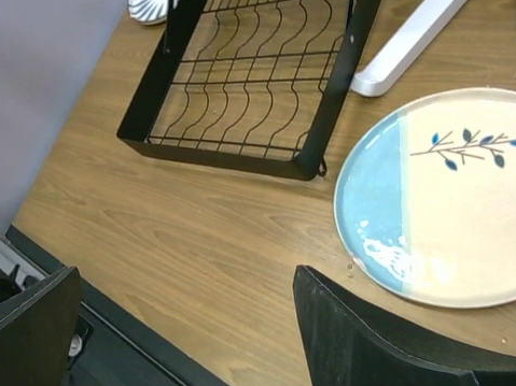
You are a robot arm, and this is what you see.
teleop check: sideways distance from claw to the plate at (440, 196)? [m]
0.225 m right.
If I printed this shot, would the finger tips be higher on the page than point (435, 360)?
Yes.
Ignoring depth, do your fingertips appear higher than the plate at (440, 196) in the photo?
No.
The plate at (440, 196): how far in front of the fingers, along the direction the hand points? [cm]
That'd be 18.1 cm.
